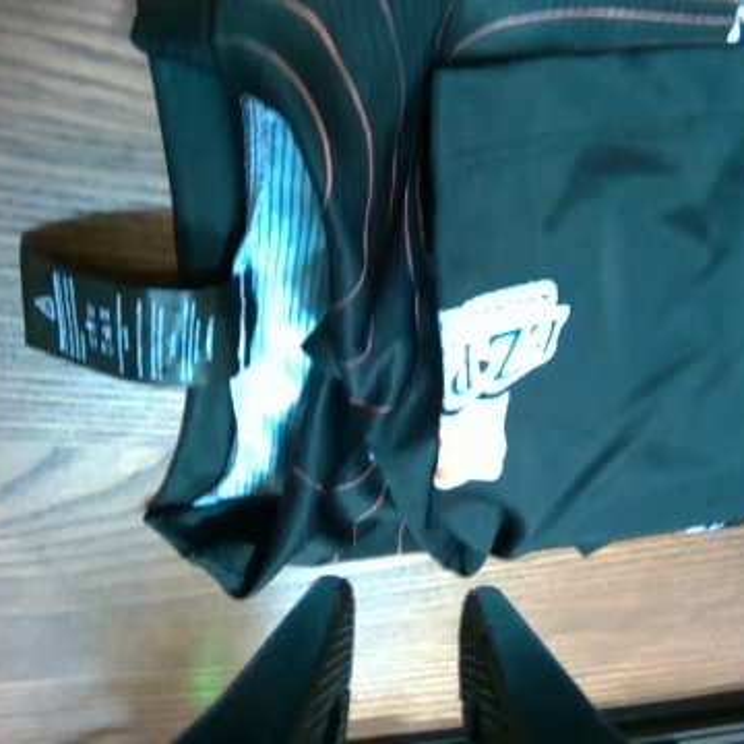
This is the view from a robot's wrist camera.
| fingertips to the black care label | 9.2 cm |
